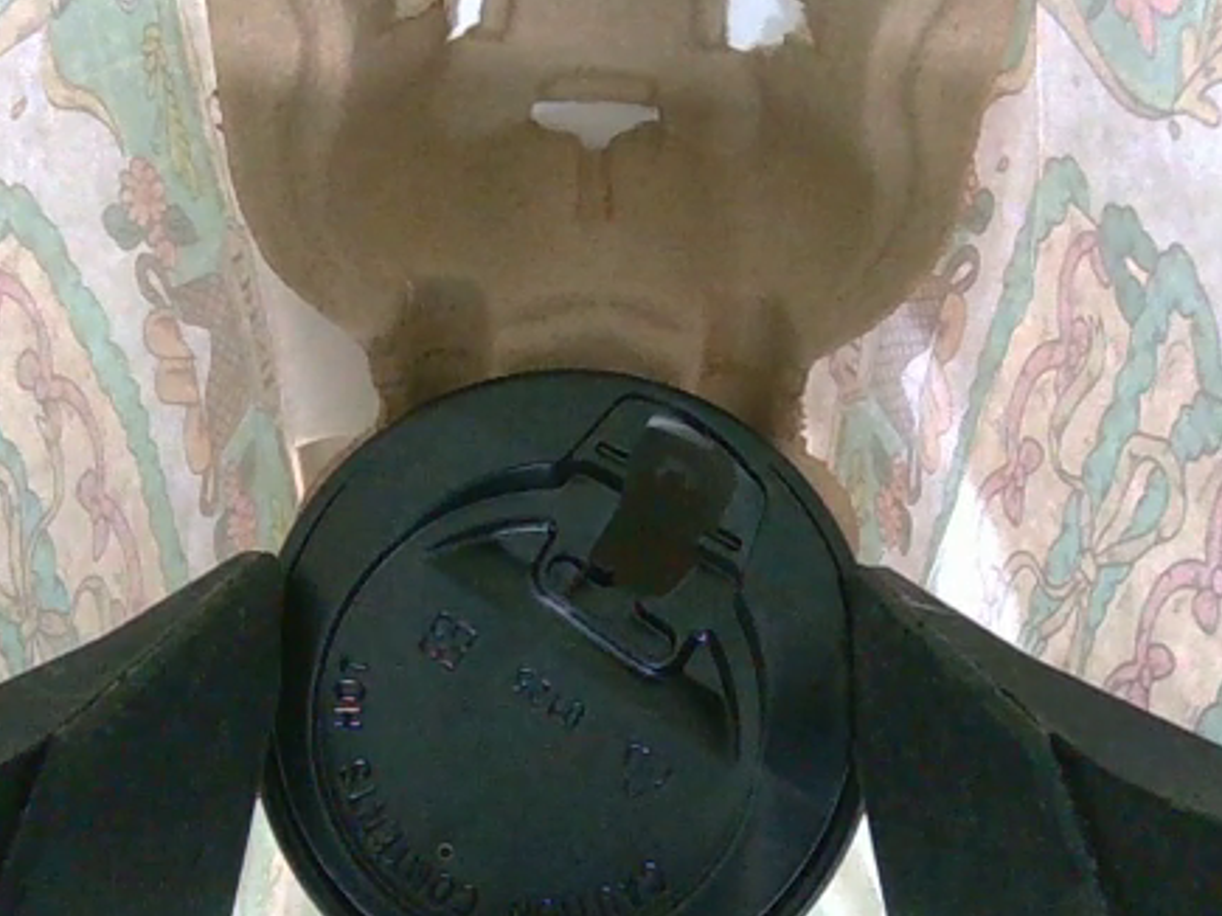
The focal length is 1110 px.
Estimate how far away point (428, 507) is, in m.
0.127
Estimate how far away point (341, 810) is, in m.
0.131
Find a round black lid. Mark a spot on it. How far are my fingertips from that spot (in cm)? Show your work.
Where the fingertips would meet: pixel (559, 585), depth ≈ 14.9 cm
Round black lid: pixel (560, 785), depth ≈ 13.3 cm
Ahead = object depth - fingertip depth = 13.3 - 14.9 = -1.6 cm
Right of the fingertips ≈ 0.0 cm
Down from the fingertips ≈ 2.2 cm
Total distance = sqrt(ahead^2 + right^2 + down^2) = sqrt((-1.6)^2 + 0.0^2 + 2.2^2) = 2.7 cm
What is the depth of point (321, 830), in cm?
13.1
